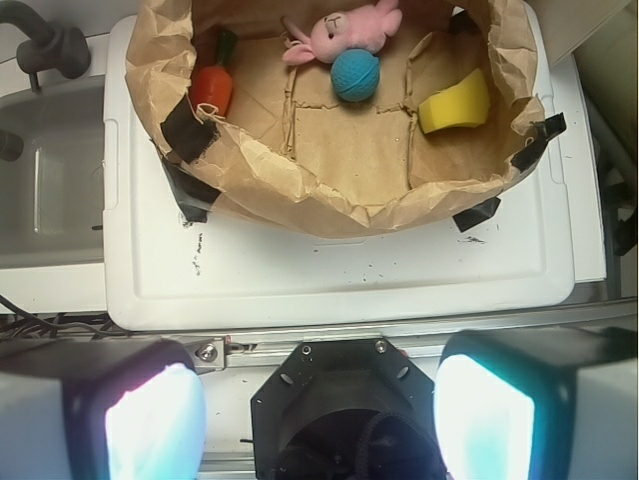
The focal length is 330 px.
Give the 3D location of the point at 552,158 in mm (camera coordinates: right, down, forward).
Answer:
(227, -79, 284)

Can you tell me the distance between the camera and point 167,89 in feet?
0.575

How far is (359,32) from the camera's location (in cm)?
26.2

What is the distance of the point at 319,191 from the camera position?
163 mm

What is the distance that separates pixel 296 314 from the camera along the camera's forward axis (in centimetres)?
27.9

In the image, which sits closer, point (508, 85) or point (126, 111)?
point (508, 85)

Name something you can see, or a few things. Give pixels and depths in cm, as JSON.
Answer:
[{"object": "grey sink", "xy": [46, 189], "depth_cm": 31.6}]

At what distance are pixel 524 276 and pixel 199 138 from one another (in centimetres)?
28.1

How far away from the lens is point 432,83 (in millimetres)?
286

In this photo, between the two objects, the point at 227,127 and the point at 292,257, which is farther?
the point at 292,257

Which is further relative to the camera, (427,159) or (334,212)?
(427,159)

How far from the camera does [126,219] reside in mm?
288

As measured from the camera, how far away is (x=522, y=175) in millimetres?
164

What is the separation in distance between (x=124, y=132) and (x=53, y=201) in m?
0.106

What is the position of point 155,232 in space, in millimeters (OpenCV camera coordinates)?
(-132, -11, 289)

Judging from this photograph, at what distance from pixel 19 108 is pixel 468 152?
0.453 metres

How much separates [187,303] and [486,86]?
0.310 m

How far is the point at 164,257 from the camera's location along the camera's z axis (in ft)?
0.942
